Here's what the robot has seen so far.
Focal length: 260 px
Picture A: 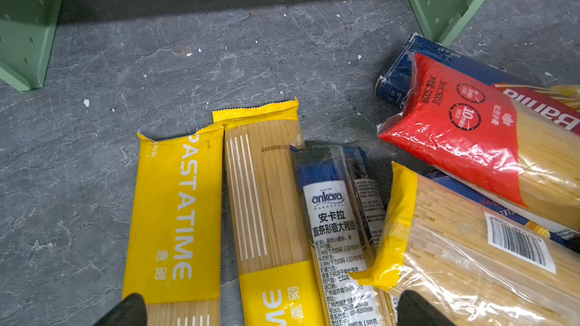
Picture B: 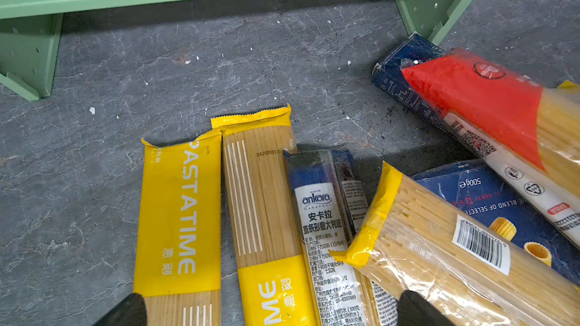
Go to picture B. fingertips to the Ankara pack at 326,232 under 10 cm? Nope
